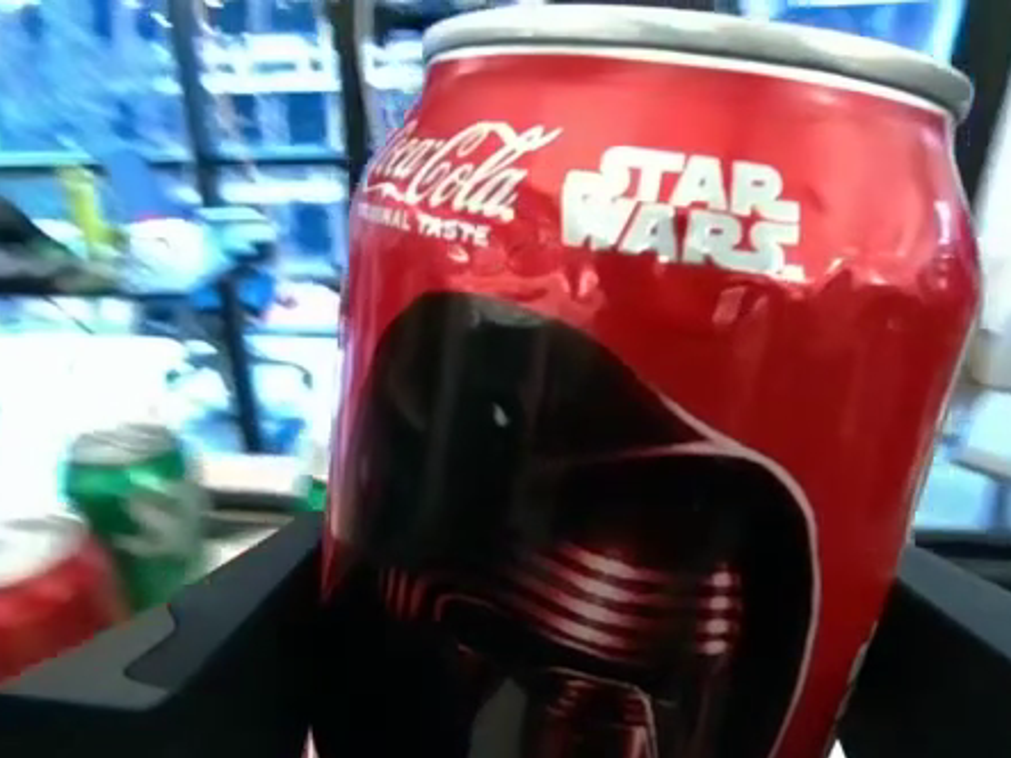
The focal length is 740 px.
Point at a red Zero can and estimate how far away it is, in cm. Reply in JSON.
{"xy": [665, 288], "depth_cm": 6.0}
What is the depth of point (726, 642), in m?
0.066
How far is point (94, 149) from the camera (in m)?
3.298
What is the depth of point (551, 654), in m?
0.067
